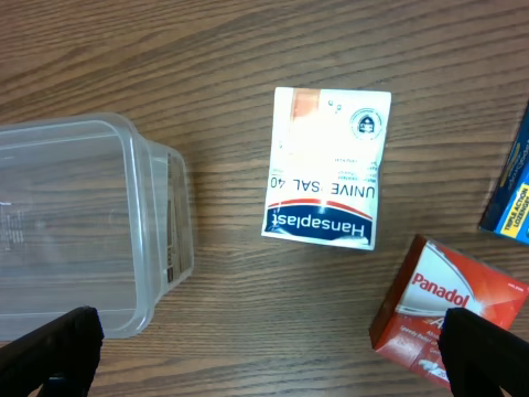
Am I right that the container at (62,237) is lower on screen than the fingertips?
No.
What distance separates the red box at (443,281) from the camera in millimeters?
239 millimeters.
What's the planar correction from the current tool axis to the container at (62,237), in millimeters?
Left: 189 millimeters / down: 99 millimeters.
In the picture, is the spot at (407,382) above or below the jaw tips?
Below.
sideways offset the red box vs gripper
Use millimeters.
Right: 118 millimeters.
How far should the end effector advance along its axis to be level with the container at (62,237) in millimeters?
210 millimeters.
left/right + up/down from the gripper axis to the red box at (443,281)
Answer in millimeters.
Right: 118 millimeters / down: 80 millimeters.
